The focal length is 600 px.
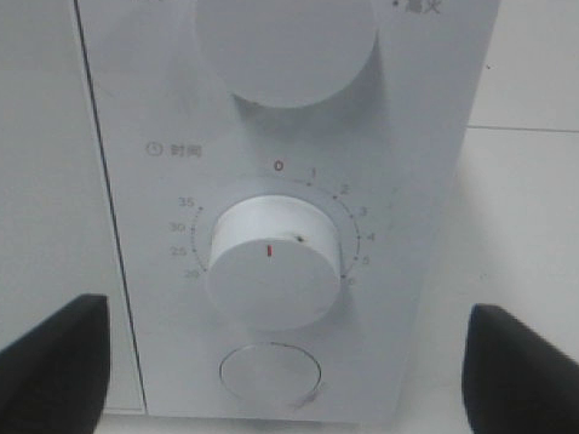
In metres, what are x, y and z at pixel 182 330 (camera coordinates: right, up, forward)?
(-0.035, -0.037, 0.203)

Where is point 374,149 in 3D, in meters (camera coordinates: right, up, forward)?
(0.022, 0.017, 0.156)

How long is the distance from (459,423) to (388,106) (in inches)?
6.44

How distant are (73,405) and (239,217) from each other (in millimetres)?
72

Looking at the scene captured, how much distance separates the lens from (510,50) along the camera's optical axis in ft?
1.807

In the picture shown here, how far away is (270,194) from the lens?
0.542 feet

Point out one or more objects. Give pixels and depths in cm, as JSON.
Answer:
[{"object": "power knob", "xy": [285, 6], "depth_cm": 11.6}, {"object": "timer knob", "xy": [273, 260], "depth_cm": 15.9}, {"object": "round button", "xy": [268, 375], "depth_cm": 21.6}]

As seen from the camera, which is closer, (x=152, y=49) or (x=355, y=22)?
(x=355, y=22)

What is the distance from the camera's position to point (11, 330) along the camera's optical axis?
206 millimetres

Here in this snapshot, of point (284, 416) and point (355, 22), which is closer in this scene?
point (355, 22)

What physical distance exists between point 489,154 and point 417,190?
273 mm

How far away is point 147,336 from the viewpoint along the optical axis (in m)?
0.206

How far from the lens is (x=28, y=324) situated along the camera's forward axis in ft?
0.671

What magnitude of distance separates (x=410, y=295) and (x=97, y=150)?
10.3cm

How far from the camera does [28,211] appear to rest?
174 millimetres

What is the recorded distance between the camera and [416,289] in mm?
189

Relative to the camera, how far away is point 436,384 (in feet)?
0.888

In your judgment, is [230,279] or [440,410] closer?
[230,279]
